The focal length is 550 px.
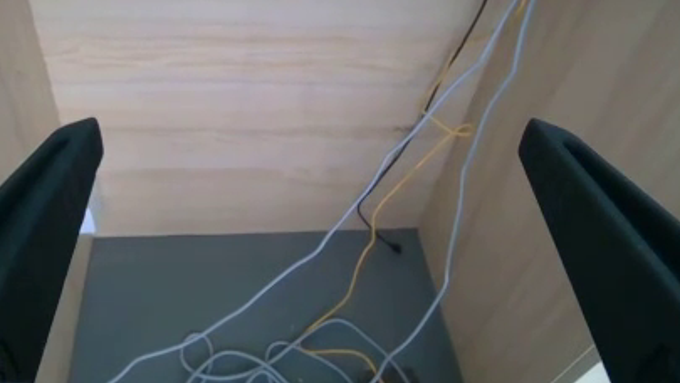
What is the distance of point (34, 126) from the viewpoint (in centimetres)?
73.5

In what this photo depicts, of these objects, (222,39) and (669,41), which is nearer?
(669,41)

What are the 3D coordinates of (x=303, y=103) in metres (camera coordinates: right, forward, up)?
(-0.065, 0.945, 0.148)

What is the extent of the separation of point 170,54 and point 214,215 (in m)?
0.40

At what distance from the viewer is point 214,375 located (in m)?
1.01

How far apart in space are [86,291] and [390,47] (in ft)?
2.36

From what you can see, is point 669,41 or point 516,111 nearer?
point 669,41

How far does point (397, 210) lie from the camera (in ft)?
3.99

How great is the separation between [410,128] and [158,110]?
1.470 ft

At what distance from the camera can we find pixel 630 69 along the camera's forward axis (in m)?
0.67

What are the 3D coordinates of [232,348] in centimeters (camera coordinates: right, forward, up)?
(-20.2, 104.3, -29.1)

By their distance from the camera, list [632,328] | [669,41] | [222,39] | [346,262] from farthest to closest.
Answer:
[346,262], [222,39], [669,41], [632,328]

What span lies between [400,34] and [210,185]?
1.489 feet

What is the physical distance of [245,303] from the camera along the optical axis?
1.09 meters

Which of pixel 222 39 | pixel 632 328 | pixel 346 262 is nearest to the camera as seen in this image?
pixel 632 328

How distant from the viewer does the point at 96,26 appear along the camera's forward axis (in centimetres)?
76.0

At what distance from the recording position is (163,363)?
1.00 m

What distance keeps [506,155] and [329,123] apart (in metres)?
0.29

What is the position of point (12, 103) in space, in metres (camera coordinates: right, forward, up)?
(-0.407, 0.651, 0.108)

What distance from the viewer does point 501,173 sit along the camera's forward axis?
935 mm

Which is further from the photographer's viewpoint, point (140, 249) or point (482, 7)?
point (140, 249)

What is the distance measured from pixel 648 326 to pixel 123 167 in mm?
987

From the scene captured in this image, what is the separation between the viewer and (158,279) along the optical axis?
3.570ft
